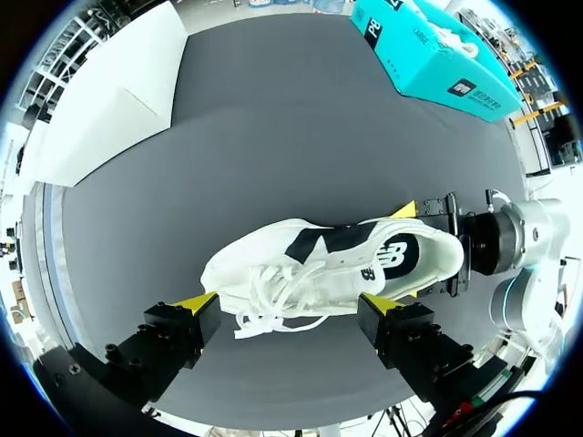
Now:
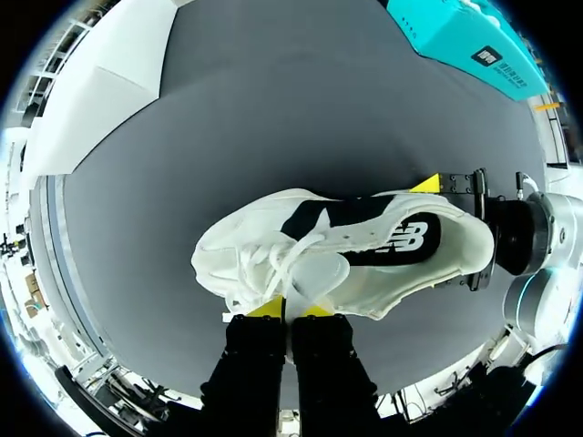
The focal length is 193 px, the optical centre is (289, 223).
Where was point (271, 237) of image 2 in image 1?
[277, 259]
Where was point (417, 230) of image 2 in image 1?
[398, 249]
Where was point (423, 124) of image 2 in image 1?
[402, 158]
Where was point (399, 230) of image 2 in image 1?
[382, 250]
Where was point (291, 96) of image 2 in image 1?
[290, 137]
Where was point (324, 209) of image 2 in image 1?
[321, 236]
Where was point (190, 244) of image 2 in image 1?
[198, 265]
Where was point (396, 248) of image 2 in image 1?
[381, 266]
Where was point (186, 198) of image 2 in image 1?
[194, 223]
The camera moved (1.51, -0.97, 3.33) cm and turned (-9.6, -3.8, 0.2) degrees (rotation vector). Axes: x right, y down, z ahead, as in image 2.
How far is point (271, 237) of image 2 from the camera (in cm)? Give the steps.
Same point in image 1: (277, 259)
Lens distortion: small
Corrected for the turn = (277, 259) rotated by (9.6, 3.8, -0.2) degrees = (290, 226)
Disparity in x = 290 - 271 = 19 px
Pixels from centre = 290 - 289 = 1 px
Depth = (focal length × move right - pixels from centre × move ahead) / disparity = (193 × 1.51 - 1 × 3.33) / 19 = (291.43 - 3.33) / 19 = 288.1 / 19 = 15.2 cm
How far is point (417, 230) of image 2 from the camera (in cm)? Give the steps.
Same point in image 1: (398, 249)
Lens distortion: too large to triangulate
Depth ≈ 16.4 cm
